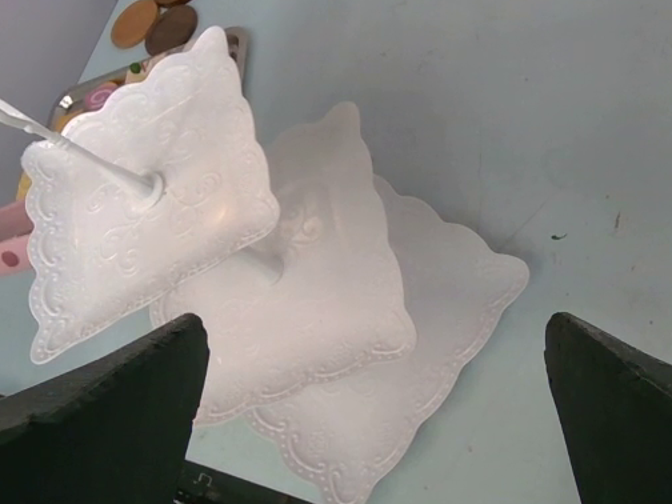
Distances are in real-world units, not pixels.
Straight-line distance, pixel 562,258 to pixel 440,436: seventeen centimetres.
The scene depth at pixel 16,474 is seven centimetres.
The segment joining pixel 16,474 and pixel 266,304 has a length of thirty-three centimetres.
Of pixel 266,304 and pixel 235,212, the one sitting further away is pixel 266,304.
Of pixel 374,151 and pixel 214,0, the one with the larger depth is pixel 214,0.
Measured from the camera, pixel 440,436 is forty-four centimetres away.
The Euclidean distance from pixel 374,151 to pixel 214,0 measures forty-one centimetres.
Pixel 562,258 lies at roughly forty-five centimetres from the camera.
